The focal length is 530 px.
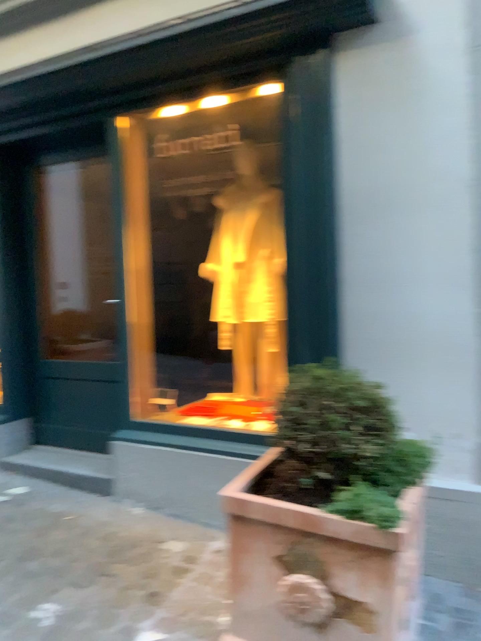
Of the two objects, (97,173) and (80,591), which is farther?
(97,173)

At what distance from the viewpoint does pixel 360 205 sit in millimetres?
2266

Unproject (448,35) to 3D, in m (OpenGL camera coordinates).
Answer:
(0.83, 1.10, -2.11)

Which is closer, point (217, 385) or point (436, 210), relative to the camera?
point (436, 210)

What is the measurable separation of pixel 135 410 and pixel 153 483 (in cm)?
41

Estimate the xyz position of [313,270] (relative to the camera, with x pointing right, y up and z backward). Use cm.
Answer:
(33, 19, -238)

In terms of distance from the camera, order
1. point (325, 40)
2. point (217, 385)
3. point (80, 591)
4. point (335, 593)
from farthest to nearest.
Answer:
point (217, 385)
point (325, 40)
point (80, 591)
point (335, 593)

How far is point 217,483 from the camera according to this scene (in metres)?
2.69

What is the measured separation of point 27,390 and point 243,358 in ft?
5.31

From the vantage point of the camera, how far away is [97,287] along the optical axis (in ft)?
9.53

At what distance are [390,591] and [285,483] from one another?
1.43ft

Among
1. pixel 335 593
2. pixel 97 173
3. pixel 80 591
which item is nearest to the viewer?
pixel 335 593

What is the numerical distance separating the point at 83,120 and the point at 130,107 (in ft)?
0.94

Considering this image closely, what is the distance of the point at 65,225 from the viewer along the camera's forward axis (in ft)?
11.7

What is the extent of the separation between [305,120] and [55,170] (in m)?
1.97

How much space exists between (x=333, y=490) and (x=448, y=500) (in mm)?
647

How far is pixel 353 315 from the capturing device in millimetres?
2305

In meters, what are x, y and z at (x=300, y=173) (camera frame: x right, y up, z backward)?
(0.27, 0.62, -2.35)

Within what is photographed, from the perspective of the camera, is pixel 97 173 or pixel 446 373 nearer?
pixel 446 373

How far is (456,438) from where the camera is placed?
2.20 m

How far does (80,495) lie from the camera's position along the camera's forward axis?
9.57 ft

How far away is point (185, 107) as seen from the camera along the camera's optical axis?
280cm

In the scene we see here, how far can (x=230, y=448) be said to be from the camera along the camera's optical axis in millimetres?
2623
